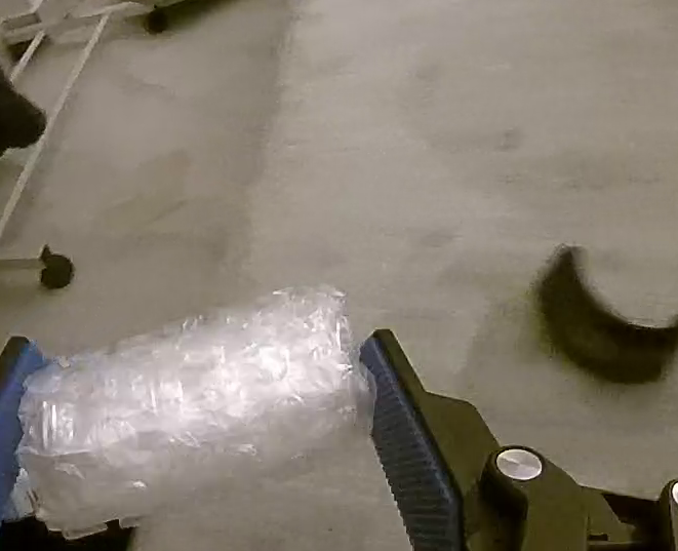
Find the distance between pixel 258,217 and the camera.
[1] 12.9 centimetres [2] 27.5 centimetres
2
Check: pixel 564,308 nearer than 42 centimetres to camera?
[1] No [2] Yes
2
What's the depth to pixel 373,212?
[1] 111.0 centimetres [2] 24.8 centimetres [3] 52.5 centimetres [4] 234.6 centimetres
2
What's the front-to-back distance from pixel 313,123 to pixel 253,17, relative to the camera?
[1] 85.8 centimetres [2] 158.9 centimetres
1
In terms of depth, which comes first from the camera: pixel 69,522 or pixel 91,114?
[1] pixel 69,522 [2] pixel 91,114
1
